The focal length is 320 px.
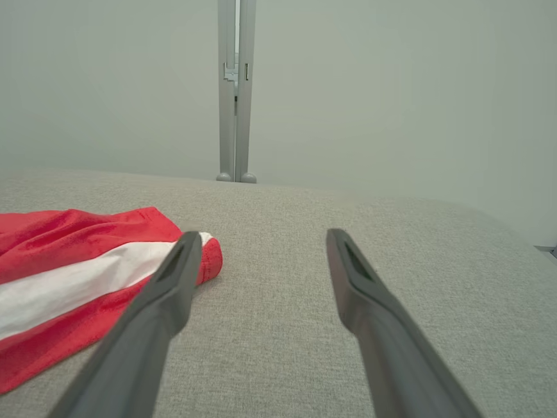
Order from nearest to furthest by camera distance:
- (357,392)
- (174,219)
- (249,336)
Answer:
(357,392) < (249,336) < (174,219)

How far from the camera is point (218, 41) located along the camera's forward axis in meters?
0.662

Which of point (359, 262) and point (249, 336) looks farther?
point (249, 336)

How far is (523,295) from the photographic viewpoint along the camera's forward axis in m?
0.307

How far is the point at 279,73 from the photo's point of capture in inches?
27.49

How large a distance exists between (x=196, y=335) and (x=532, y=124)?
915 millimetres

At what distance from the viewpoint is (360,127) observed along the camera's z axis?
30.02 inches

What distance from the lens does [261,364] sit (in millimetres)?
208

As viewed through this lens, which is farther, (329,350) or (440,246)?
(440,246)

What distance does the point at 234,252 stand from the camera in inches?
11.88

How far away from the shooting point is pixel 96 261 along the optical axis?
0.725 ft

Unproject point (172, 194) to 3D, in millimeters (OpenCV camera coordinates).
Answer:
(-138, -19, 402)

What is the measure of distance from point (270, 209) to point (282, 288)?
136 mm

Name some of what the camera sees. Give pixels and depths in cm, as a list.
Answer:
- garment (3, 292): 17.5 cm

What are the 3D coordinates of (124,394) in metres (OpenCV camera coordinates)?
(-0.030, 0.036, 0.057)

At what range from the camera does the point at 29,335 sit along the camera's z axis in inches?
6.94

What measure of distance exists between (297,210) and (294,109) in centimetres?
41.0

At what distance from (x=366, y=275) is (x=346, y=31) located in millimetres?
705
